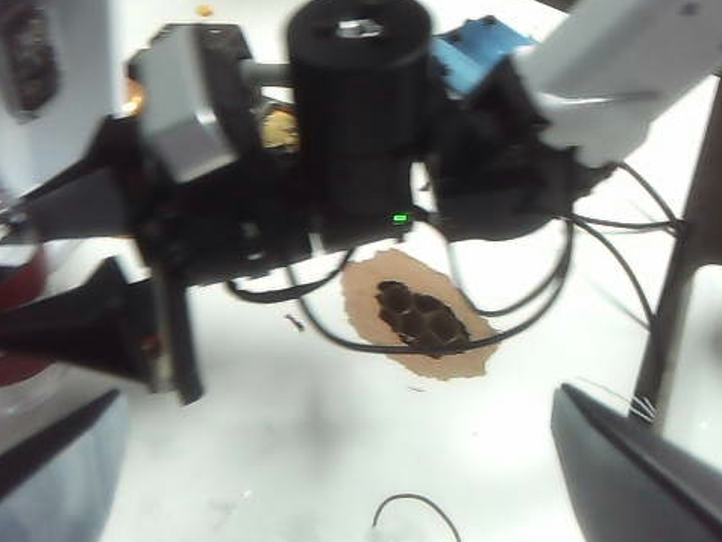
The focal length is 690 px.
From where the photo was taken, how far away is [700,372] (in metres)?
0.488

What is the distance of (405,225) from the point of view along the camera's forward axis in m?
0.309

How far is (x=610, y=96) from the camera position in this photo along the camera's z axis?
0.276 meters

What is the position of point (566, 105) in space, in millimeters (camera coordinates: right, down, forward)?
(82, -66, 276)

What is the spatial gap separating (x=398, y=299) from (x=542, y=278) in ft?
0.388

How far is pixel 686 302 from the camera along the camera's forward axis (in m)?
0.529

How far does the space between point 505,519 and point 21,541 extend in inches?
14.47

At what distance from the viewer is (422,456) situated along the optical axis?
415mm

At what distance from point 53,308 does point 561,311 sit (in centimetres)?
35.3

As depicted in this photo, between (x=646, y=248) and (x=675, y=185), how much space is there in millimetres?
95

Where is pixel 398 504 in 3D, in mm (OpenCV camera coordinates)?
(21, 131, 395)

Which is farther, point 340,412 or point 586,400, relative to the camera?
point 340,412

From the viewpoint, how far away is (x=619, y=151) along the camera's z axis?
29.6cm

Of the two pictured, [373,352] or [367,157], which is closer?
[367,157]

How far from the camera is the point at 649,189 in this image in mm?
604

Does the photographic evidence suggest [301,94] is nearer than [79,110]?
Yes

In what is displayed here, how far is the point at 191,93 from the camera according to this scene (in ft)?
0.756

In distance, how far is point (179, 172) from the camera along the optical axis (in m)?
0.239

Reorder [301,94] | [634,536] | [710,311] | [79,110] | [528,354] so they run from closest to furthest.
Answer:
[634,536]
[301,94]
[79,110]
[528,354]
[710,311]

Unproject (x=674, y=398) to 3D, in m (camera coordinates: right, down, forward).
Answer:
(0.207, 0.084, 0.470)

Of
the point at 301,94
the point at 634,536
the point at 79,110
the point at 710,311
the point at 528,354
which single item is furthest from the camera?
the point at 710,311

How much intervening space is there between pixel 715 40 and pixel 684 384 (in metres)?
0.288

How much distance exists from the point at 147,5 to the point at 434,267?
0.370m
